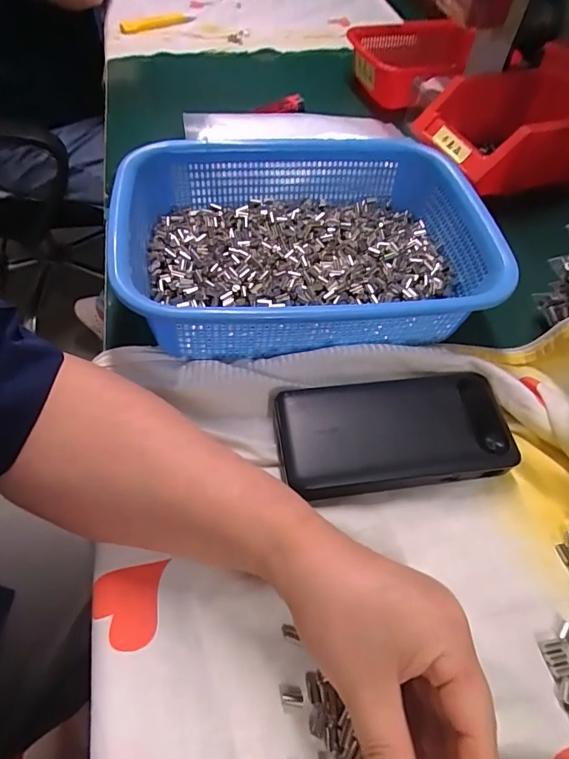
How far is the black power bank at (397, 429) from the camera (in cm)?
30.4
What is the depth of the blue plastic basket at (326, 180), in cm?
36.5
